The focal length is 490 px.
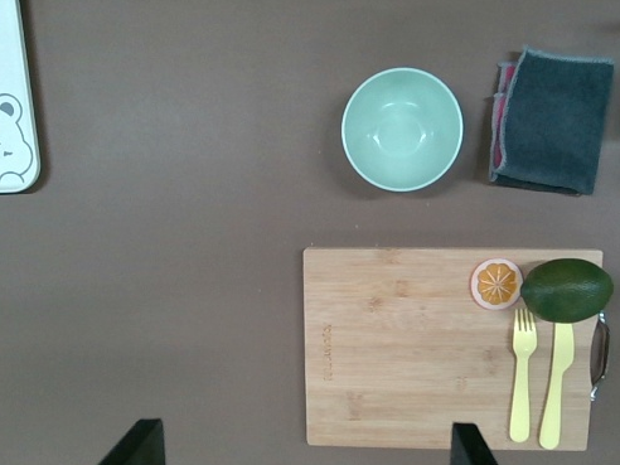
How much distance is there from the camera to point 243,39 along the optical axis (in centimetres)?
55.4

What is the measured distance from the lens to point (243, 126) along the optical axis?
0.563 meters

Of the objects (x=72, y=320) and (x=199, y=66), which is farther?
(x=72, y=320)

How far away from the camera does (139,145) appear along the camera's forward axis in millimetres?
581

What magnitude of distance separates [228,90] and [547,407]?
0.514 m

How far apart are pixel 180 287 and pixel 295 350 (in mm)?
156

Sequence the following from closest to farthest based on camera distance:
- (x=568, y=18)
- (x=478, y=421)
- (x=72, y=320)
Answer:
(x=568, y=18) < (x=478, y=421) < (x=72, y=320)

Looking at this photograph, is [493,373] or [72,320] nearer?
[493,373]

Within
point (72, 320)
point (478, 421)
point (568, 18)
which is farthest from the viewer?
point (72, 320)

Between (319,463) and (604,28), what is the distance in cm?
59.2

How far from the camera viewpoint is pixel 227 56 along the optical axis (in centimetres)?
55.8

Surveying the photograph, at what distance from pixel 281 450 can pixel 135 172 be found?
38.0cm

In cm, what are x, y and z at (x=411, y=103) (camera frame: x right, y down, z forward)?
(10.9, -13.7, 52.0)

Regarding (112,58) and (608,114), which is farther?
(112,58)

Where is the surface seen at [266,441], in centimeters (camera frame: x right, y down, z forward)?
(-5.4, 26.0, 59.7)

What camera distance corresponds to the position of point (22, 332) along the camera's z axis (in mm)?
624

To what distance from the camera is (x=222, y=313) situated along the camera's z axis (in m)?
0.588

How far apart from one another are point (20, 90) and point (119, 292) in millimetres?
257

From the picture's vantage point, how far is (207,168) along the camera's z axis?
0.573m

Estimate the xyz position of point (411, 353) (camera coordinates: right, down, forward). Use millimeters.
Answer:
(117, 140, 551)

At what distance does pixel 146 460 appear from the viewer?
13.7cm

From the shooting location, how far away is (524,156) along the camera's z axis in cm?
49.2

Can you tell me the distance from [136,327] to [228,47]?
0.346 metres
